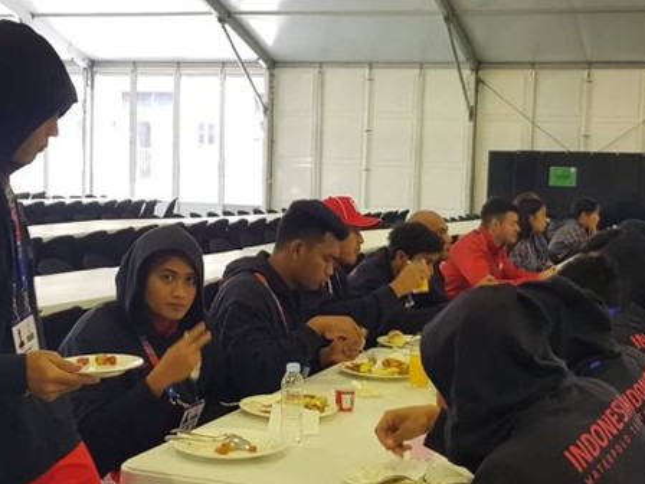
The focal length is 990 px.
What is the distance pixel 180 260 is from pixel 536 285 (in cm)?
113

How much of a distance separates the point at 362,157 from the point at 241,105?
2.43 metres

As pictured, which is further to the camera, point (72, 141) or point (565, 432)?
point (72, 141)

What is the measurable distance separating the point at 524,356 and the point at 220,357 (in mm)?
1566

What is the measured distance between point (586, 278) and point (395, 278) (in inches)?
70.2

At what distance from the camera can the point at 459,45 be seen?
15.0 metres

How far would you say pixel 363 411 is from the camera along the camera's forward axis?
112 inches

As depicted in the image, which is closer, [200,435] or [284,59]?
[200,435]

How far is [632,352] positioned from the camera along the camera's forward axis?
2.61m

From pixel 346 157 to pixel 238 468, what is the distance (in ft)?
48.4

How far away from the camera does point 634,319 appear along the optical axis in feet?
10.4

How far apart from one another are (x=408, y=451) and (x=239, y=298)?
104cm

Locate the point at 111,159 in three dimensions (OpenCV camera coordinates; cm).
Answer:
(-390, -153, 1854)

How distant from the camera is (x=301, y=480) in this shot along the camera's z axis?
7.11 ft

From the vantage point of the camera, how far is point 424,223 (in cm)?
506

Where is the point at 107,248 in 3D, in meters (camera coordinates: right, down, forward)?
(-1.56, 0.05, 7.24)

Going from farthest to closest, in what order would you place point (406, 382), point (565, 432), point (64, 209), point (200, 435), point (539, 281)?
point (64, 209) → point (406, 382) → point (200, 435) → point (539, 281) → point (565, 432)

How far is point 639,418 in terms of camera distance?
211 centimetres

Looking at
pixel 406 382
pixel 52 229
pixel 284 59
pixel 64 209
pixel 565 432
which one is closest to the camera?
pixel 565 432

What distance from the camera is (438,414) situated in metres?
2.38

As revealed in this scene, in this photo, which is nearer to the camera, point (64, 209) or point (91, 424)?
point (91, 424)

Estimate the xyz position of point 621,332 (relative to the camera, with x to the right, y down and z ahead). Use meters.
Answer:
(0.92, 0.28, 3.00)

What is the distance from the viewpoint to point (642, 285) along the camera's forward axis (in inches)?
137
